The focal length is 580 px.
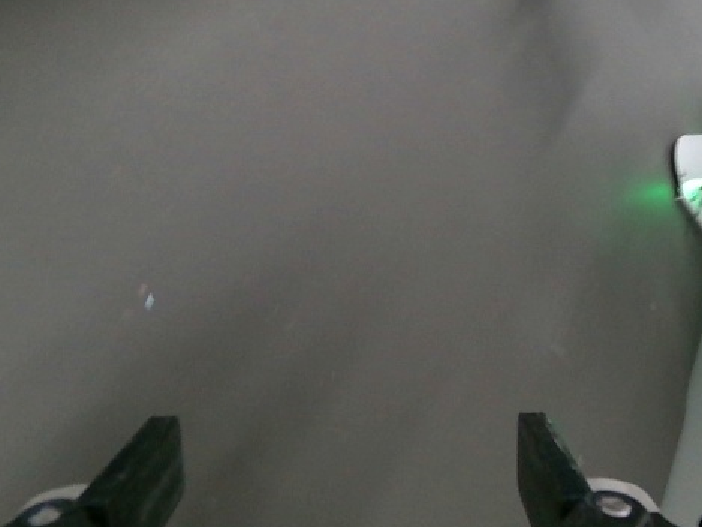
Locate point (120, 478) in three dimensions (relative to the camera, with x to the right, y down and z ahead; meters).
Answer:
(-0.047, 0.044, 0.124)

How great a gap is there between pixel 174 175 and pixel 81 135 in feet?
0.246

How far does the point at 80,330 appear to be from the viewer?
434 mm

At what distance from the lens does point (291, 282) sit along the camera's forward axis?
54.3cm

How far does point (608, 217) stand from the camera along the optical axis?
89.2 cm

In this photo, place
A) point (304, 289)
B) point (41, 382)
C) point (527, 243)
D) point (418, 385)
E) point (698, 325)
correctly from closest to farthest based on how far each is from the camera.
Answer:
point (41, 382), point (304, 289), point (418, 385), point (527, 243), point (698, 325)

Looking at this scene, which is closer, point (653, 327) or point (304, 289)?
point (304, 289)

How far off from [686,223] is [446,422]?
2.400 ft

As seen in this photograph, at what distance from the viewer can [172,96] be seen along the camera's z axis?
496 millimetres

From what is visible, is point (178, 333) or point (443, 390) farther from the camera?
point (443, 390)

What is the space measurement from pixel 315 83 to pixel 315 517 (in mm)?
413

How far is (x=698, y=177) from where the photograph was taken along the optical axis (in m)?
1.021

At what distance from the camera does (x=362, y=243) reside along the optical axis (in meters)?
0.597

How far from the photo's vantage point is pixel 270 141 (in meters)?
0.548

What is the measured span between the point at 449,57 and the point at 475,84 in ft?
0.171

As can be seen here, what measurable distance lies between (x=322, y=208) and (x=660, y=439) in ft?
2.258

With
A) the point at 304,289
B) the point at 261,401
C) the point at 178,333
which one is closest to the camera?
the point at 178,333

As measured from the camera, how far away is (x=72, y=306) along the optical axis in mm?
433

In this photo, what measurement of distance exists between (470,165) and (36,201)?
0.478 metres

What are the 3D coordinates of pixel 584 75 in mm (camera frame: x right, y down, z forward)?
(384, -309, 913)

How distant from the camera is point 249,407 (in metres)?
0.503

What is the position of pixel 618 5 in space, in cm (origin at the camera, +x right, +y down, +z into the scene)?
(50.1, -48.3, 102.6)

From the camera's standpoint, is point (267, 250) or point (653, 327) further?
point (653, 327)
